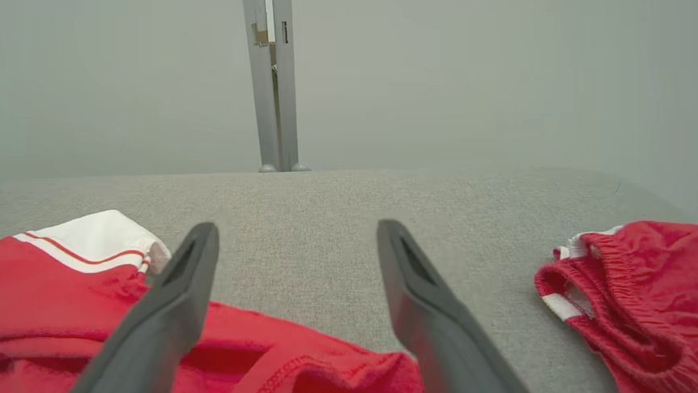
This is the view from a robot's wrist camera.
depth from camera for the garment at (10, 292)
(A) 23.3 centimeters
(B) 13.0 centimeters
A
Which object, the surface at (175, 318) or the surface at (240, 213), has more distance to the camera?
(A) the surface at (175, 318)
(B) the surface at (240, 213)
B
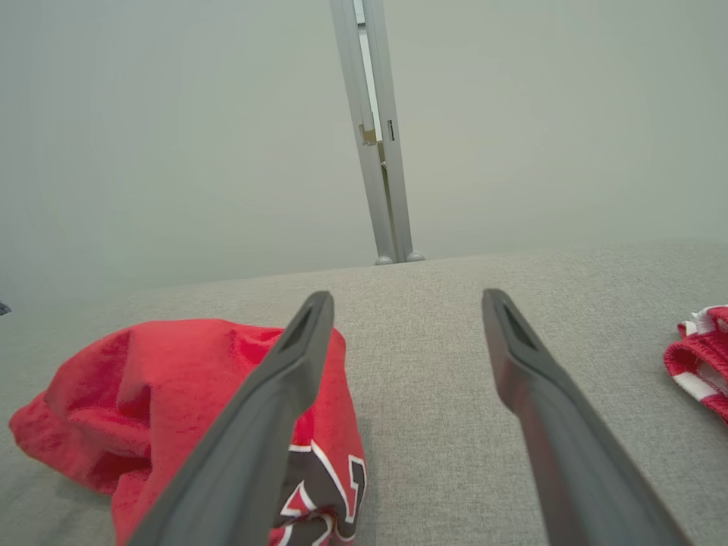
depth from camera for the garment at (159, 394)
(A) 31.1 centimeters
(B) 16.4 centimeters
B
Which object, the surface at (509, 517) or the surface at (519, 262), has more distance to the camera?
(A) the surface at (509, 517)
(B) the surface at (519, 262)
B
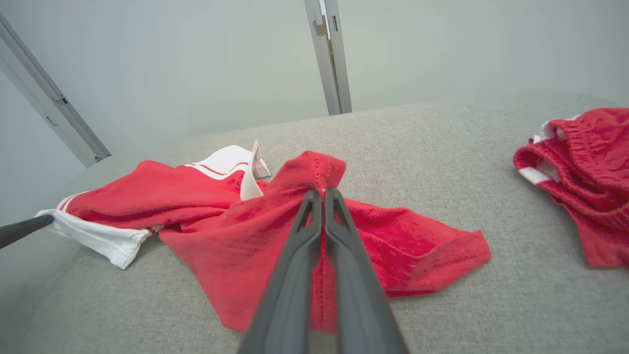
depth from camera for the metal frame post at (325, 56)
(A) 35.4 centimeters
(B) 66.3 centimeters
B
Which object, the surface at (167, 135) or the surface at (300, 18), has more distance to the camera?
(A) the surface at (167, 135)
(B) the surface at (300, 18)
A
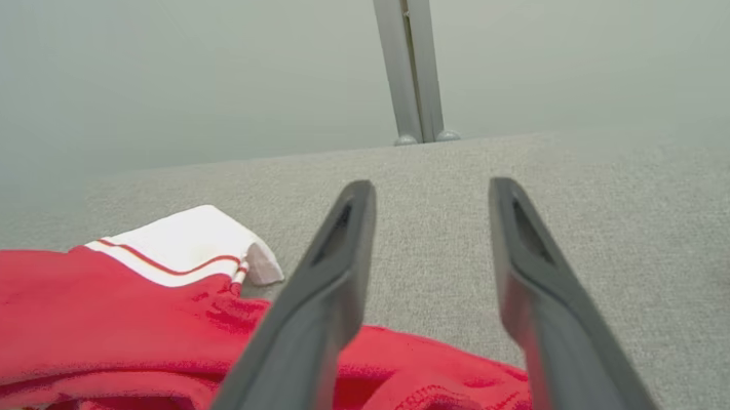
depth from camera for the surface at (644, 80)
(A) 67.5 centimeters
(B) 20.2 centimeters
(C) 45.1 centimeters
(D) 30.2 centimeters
A
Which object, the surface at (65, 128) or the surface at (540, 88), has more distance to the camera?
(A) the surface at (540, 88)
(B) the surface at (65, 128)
B
